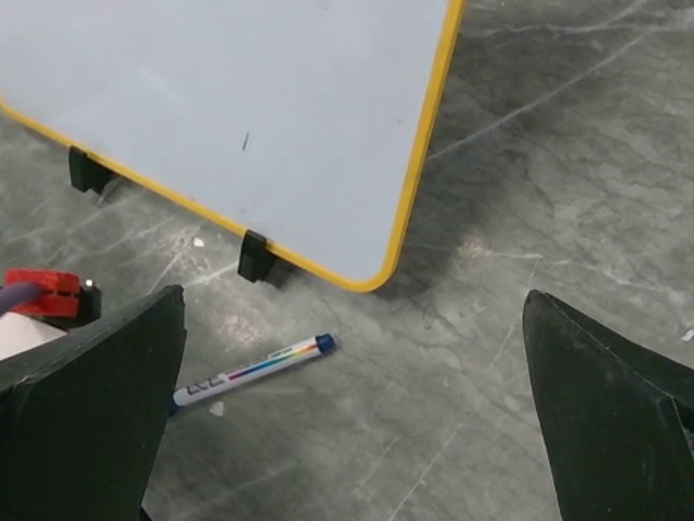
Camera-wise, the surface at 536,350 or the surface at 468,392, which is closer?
surface at 536,350
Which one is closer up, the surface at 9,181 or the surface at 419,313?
surface at 419,313
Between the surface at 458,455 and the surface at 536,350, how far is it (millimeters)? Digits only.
193
